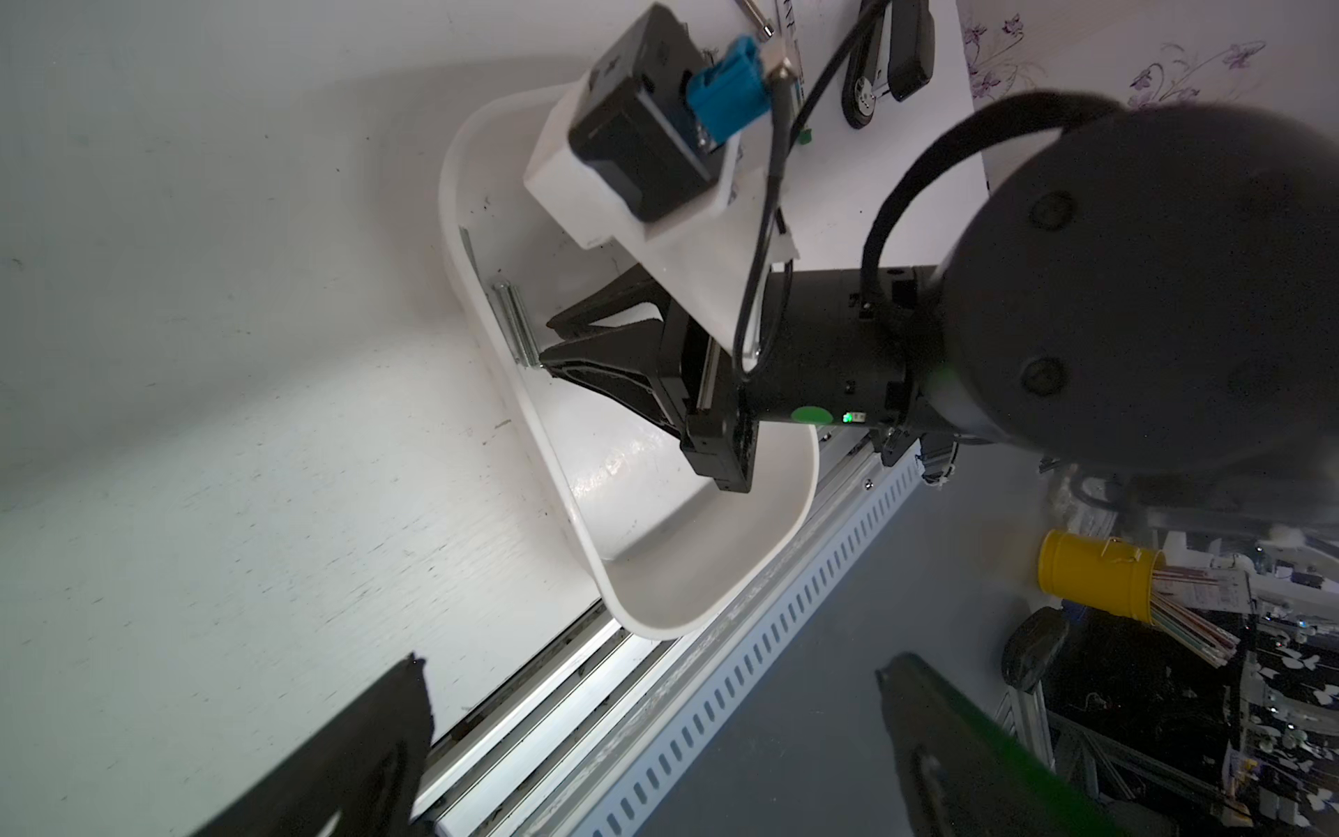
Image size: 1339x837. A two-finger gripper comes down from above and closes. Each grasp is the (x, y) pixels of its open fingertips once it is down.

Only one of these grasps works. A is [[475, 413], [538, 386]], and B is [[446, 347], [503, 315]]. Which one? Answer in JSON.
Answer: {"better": "A", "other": "blocked"}

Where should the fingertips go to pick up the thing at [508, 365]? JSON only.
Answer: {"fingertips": [[479, 409], [533, 386]]}

